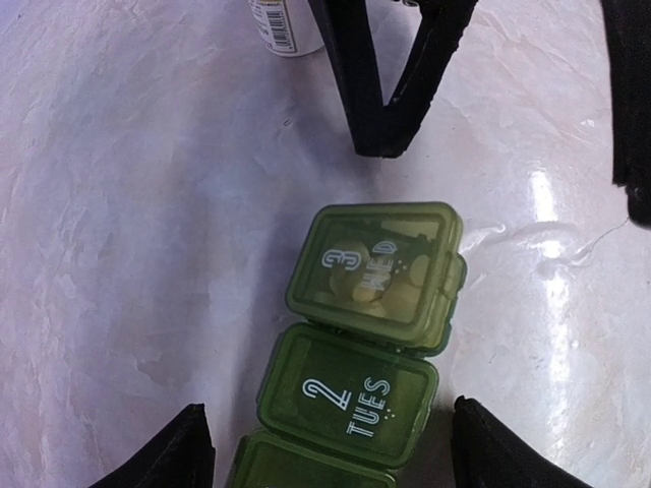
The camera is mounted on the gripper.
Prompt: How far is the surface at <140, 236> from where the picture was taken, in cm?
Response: 13.0 centimeters.

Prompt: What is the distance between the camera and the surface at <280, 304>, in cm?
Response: 11.5 centimeters.

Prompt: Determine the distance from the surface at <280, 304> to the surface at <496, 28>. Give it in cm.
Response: 16.0 centimeters.

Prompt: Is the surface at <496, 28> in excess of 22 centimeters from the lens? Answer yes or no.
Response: No.

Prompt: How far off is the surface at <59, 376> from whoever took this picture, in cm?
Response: 11.7 centimeters.

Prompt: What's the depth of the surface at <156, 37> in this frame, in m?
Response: 0.171 meters.

